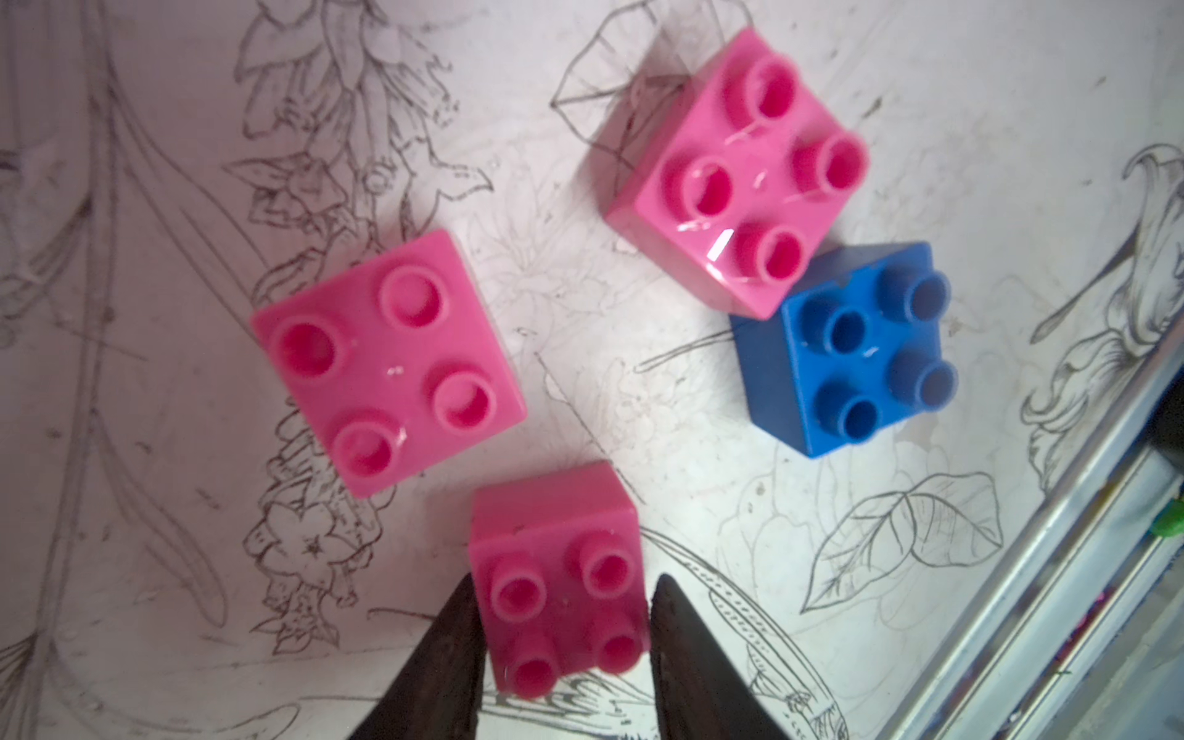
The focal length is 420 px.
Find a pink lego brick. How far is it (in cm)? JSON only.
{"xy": [384, 350], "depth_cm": 6.3}
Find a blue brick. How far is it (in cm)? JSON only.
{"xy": [845, 368], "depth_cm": 8.0}
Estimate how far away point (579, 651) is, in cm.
8.2
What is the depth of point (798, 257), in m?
0.069
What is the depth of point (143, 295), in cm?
7.3
